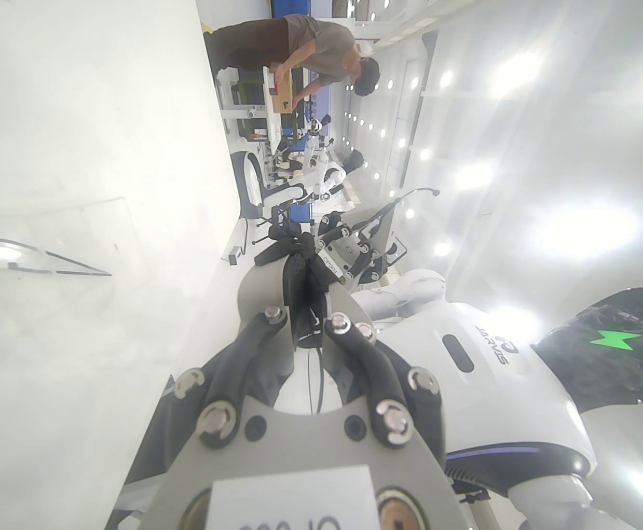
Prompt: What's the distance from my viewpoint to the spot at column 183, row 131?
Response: approx. 0.425 m

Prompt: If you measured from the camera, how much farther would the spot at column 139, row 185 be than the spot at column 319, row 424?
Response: approx. 0.241 m

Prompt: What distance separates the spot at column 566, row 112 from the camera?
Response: approx. 3.278 m

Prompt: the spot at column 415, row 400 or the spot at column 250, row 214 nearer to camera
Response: the spot at column 415, row 400

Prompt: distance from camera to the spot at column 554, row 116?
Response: approx. 3.393 m

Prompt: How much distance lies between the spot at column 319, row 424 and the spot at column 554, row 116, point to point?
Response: approx. 5.130 m

